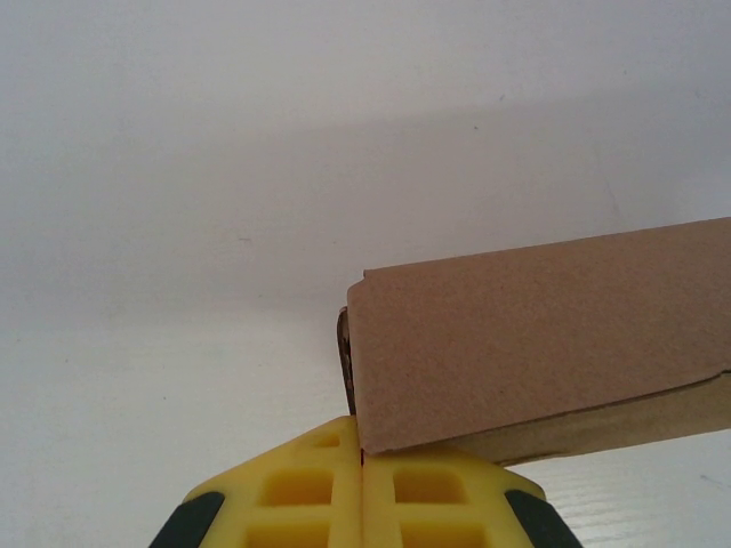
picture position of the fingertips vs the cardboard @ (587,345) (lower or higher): lower
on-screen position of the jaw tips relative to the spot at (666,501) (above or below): above
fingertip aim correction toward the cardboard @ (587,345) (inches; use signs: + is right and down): [1.6, -1.0]
